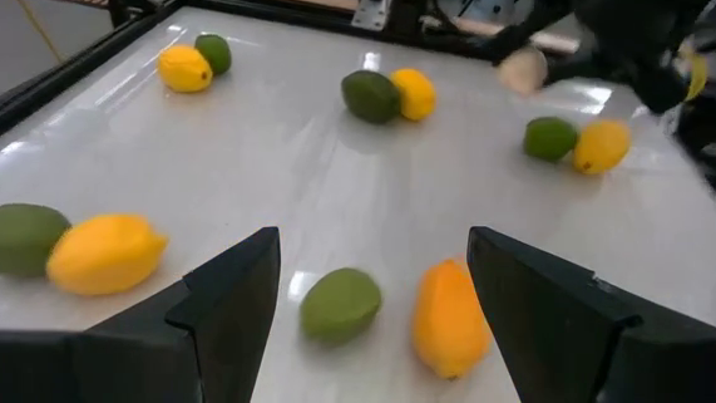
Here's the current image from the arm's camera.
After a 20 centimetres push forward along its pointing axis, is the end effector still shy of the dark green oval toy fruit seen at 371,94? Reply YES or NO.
YES

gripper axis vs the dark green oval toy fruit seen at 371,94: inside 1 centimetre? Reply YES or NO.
NO

